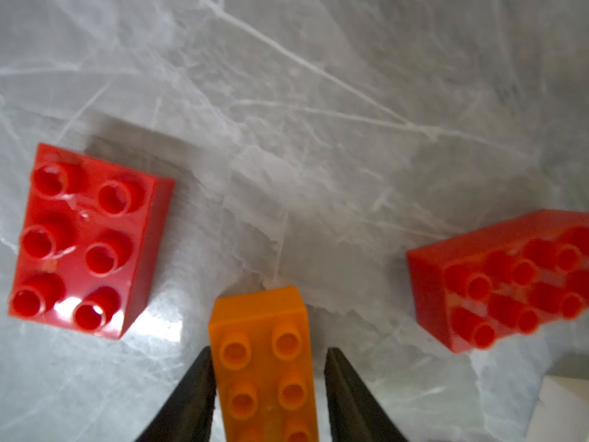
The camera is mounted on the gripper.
What's the spatial distance between the longer red brick @ (516, 284) and the point at (290, 34) in centimetres? Reply in plain English. Estimated: 10.9 cm.
what is distance of the longer red brick @ (516, 284) to the camera
Give it in centimetres. Reply in plain English. I'd say 8.9 cm.
In this image, is the point at (301, 55) over 20 cm away from the camera? No.
